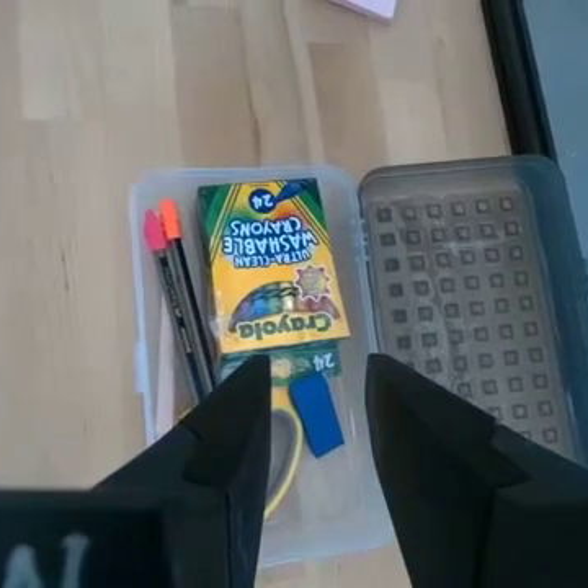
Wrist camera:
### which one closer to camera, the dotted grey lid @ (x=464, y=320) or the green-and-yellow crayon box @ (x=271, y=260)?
green-and-yellow crayon box

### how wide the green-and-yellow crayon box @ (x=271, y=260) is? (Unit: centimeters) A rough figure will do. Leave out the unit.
7

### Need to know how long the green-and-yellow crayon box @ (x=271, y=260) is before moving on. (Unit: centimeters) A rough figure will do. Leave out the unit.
10

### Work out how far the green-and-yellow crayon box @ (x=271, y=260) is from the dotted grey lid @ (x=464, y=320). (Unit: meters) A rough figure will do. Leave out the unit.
0.14

